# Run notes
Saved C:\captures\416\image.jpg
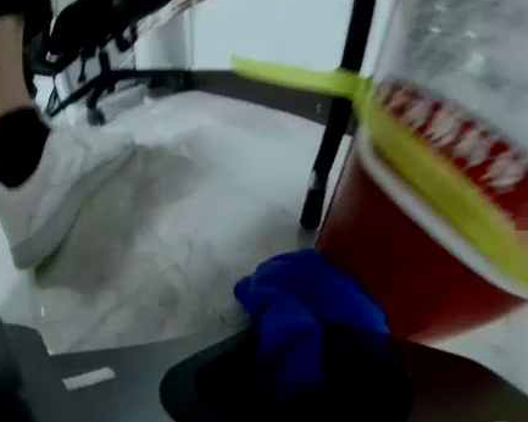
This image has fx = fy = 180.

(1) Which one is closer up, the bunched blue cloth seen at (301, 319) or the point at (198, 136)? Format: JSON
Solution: {"estimate": "bunched blue cloth seen at (301, 319)"}
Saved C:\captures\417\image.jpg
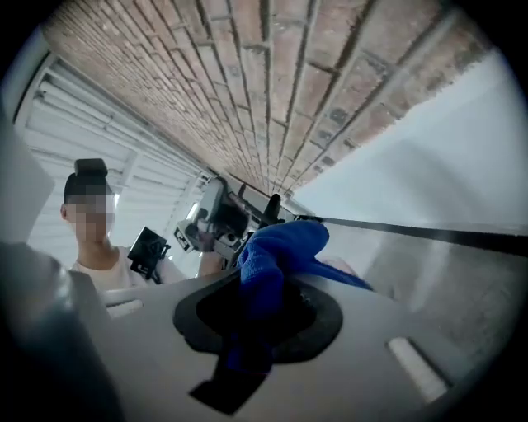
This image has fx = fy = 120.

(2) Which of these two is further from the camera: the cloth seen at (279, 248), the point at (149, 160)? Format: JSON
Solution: {"estimate": "point at (149, 160)"}
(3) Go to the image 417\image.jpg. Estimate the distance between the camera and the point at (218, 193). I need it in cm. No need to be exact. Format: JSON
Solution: {"estimate_cm": 20}
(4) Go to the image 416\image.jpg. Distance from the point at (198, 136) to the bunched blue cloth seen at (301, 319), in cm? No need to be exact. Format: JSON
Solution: {"estimate_cm": 40}
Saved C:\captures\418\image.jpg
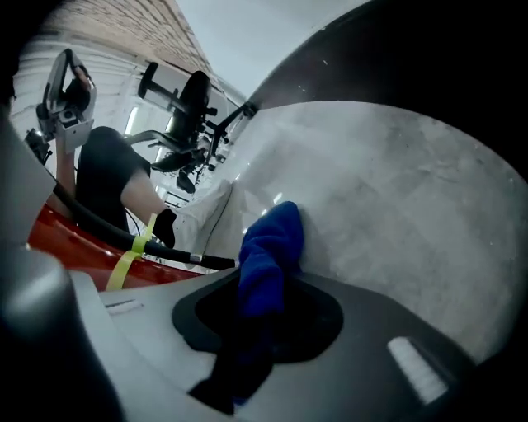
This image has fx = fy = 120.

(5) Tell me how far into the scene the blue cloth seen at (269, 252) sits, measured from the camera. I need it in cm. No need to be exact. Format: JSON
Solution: {"estimate_cm": 10}
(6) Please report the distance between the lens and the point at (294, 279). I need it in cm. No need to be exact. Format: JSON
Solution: {"estimate_cm": 8}
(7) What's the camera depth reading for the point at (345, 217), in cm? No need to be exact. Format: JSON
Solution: {"estimate_cm": 8}
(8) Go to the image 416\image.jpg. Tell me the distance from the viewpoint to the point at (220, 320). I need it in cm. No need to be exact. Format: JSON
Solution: {"estimate_cm": 13}
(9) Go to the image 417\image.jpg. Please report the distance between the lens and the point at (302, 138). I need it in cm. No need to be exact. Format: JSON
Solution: {"estimate_cm": 30}
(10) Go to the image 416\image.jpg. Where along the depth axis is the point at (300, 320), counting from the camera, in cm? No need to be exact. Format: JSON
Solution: {"estimate_cm": 7}
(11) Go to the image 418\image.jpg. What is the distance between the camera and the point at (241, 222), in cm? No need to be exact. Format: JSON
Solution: {"estimate_cm": 22}
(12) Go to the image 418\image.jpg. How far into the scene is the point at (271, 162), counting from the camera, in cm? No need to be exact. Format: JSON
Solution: {"estimate_cm": 23}
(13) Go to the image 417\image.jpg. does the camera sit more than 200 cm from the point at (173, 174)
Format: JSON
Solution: {"estimate": true}
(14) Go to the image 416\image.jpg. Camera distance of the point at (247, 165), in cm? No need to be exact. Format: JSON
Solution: {"estimate_cm": 29}
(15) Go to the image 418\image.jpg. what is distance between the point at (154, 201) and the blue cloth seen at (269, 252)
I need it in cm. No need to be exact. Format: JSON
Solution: {"estimate_cm": 37}
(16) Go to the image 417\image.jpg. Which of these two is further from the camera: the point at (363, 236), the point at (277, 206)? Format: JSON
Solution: {"estimate": "point at (277, 206)"}
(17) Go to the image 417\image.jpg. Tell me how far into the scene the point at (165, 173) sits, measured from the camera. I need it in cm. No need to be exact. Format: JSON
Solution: {"estimate_cm": 225}
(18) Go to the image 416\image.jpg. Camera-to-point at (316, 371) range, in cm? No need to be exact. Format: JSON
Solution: {"estimate_cm": 6}
